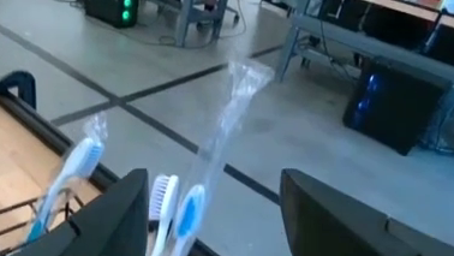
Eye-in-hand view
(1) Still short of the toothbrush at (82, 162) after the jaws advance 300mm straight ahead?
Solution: No.
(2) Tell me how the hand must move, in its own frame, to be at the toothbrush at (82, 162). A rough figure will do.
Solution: Move the gripper 0.08m to the left, 0.06m down and 0.13m forward.
